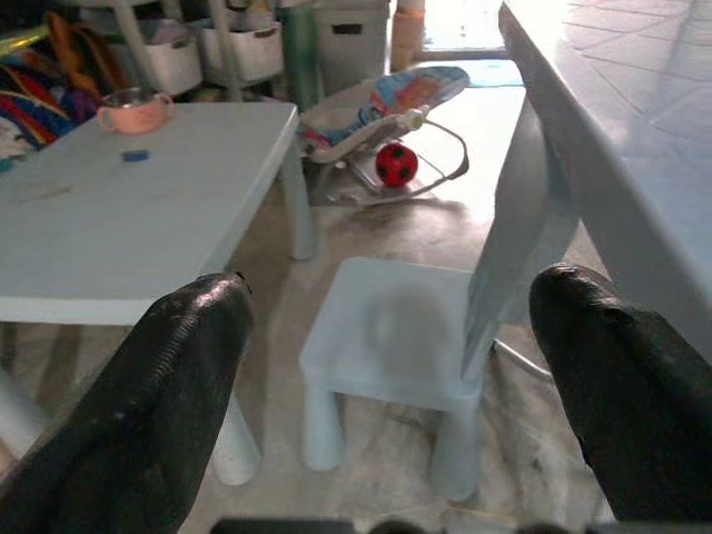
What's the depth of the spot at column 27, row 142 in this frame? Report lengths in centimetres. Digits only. 106.7
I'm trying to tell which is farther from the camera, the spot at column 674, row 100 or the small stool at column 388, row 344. small stool at column 388, row 344
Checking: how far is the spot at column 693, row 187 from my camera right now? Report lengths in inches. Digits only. 8.1
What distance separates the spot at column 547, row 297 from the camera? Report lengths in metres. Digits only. 0.095
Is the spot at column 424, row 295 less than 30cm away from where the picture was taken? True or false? false
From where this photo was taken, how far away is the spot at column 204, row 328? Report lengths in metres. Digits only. 0.077
